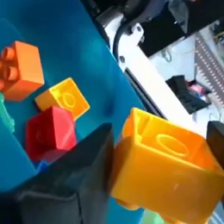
Operator: Width of the yellow-orange block at (x=166, y=162) greater than 8.9 cm?
A. Yes B. No
Robot: B
